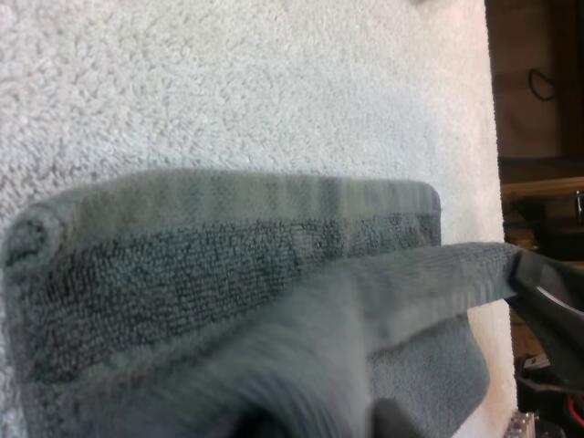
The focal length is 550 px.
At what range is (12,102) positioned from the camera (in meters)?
0.141

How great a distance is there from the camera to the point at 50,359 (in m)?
0.090

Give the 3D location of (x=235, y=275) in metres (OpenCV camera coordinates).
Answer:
(-0.016, 0.011, 0.130)

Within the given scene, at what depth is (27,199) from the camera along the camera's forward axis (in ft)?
0.461

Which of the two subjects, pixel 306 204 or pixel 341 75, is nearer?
pixel 306 204

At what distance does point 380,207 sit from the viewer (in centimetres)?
21.5

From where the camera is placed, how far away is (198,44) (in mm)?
208

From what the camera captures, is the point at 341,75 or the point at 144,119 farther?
the point at 341,75

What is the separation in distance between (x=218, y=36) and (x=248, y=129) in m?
0.037

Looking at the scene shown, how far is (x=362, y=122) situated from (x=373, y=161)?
0.079 ft

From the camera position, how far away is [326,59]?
0.984 feet

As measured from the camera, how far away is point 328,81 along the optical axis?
299 mm

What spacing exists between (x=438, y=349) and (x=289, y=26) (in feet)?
0.569

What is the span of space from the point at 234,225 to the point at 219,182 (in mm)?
11

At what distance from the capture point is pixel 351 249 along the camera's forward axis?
0.612 feet

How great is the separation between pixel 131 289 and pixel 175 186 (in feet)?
0.080

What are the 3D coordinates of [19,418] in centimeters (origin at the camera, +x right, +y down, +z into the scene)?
(-5.6, 3.8, 11.0)

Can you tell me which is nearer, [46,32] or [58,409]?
[58,409]

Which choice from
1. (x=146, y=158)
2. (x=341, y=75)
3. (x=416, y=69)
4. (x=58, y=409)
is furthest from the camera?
(x=416, y=69)

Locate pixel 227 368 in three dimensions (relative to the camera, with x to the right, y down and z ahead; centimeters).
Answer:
(-1.6, 2.9, 11.5)

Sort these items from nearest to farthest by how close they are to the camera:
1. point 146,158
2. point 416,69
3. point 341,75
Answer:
point 146,158
point 341,75
point 416,69

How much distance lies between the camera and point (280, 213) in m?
0.149

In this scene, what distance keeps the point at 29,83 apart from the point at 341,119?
188mm
